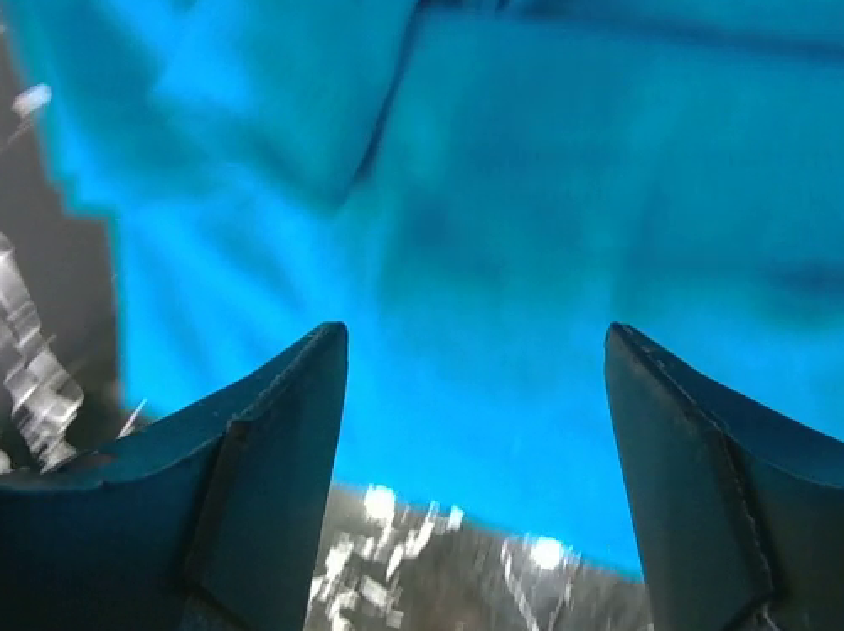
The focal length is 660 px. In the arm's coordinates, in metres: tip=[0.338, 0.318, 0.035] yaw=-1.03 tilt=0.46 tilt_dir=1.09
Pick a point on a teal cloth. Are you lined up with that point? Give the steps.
Teal cloth: pixel (539, 172)
Going straight down, the gripper lands at: (491, 303)
Error right in the picture ≈ 0.011 m
Error up in the picture ≈ 0.036 m
Picture right, in the arm's axes = (cos(yaw), sin(yaw)) = (cos(-1.03), sin(-1.03)) = (0.515, -0.857)
Picture up, in the arm's axes = (-sin(yaw), cos(yaw)) = (0.857, 0.515)
Move = error right × picture right + error up × picture up = 0.011 × (0.515, -0.857) + 0.036 × (0.857, 0.515) = (0.037, 0.009) m
Target = tip + move = (0.338, 0.318) + (0.037, 0.009) = (0.375, 0.327) m
Distance to move = √(0.037² + 0.009²) = 0.038 m
Lined up (within 0.02 m)? 0.038 ≥ 0.02, so no
